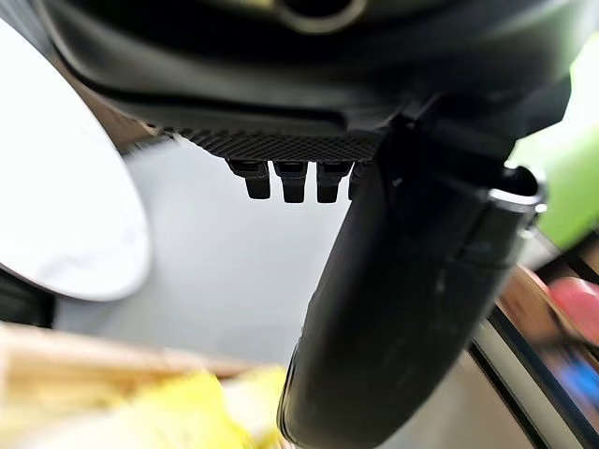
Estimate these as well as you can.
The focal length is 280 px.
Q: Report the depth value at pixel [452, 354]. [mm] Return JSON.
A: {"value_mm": 63}
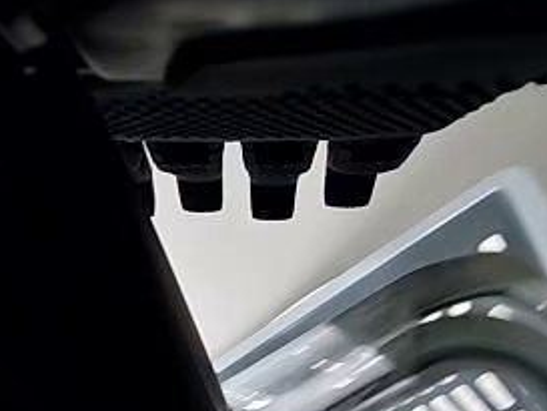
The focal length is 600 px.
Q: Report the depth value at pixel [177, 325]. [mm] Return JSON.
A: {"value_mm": 66}
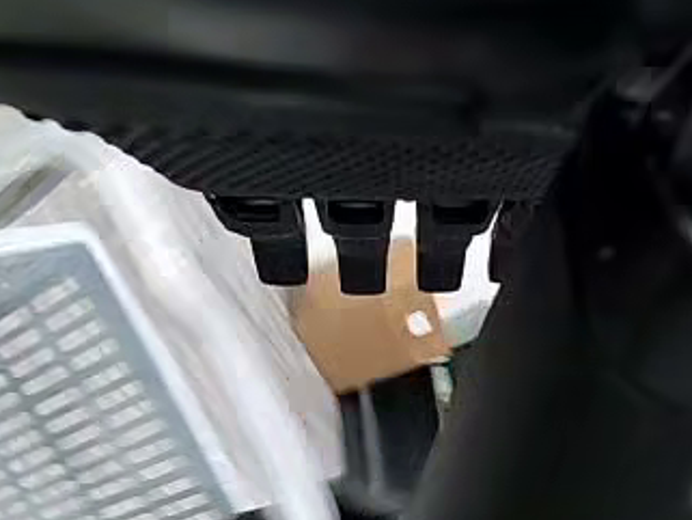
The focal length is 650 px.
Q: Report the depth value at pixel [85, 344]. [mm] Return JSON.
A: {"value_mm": 467}
